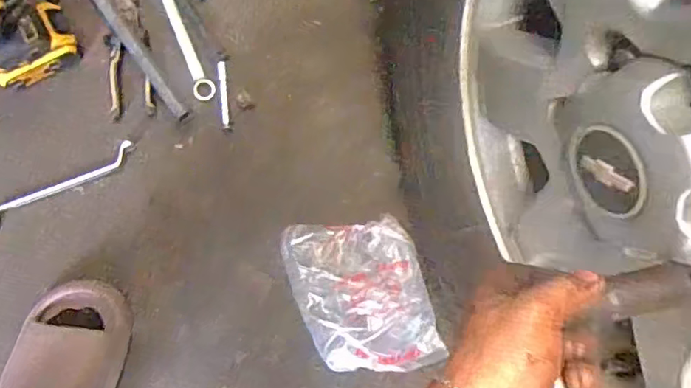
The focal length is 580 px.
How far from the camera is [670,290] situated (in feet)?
1.267

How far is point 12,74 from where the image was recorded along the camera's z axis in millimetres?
646

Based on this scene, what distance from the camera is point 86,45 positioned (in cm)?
69.2

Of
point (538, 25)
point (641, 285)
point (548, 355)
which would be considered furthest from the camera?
point (538, 25)

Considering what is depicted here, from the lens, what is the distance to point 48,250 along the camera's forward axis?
25.71 inches

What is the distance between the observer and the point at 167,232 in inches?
27.35

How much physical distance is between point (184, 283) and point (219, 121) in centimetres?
20.7

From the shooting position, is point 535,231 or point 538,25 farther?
point 535,231

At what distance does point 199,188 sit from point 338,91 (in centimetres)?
22.1

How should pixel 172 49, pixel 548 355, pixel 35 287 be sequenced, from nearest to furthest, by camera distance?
pixel 548 355 < pixel 35 287 < pixel 172 49

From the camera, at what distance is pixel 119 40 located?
0.700m

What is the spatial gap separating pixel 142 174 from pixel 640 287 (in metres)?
0.534

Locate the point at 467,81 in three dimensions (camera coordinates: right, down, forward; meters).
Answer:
(0.116, -0.112, 0.592)

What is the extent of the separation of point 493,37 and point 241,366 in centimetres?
44.6

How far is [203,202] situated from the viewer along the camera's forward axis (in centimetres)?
70.9

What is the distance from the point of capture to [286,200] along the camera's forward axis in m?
0.725

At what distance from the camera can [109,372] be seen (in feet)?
2.089

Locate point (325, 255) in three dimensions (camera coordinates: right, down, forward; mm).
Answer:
(-27, 73, 706)

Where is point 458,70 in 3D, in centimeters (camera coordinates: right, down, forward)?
(10.8, -12.4, 59.2)

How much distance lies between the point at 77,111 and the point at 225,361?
1.197 feet

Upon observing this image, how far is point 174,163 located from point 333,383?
32.3 centimetres

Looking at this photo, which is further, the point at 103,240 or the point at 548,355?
the point at 103,240
